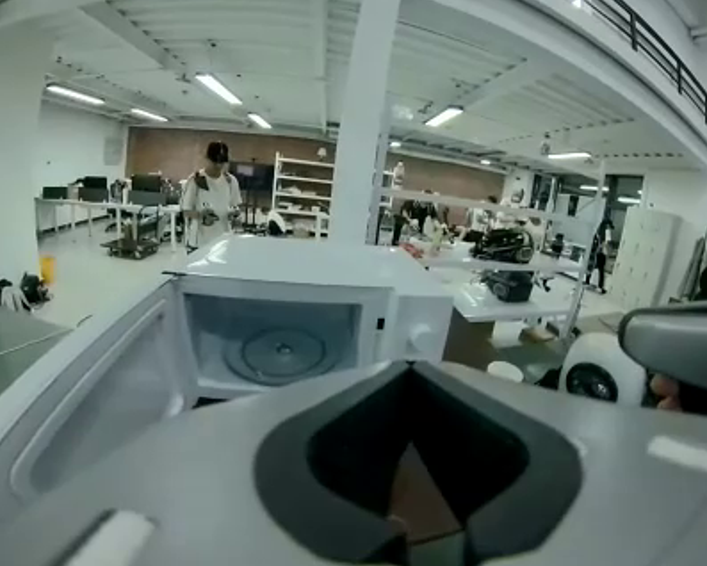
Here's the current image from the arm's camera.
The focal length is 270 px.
For this image, determine the depth of pixel x=551, y=269. (Unit: m) A rough figure will do. Just the number.

1.7

How far off is pixel x=442, y=180 from whoever took this picture (m)? A rough figure will do. Just the number.

4.6

Is it pixel x=394, y=82 or pixel x=588, y=93 that's farther from the camera?

pixel x=394, y=82

Roughly how much farther back than pixel x=255, y=315 is pixel x=339, y=41 (m)? A rough figure will do. Just the number.

1.3

Tell me the distance between the camera and pixel x=638, y=250. (Unit: m) A rough figure will do. Just the number.

2.9

Roughly how far is pixel x=588, y=93 from pixel x=442, y=180 in the actual scene (m)? A rough figure will do. Just the number.

3.1

Pixel x=638, y=250 is how far from pixel x=255, y=315 (m)? A rough figure will do. Just the number.

5.3

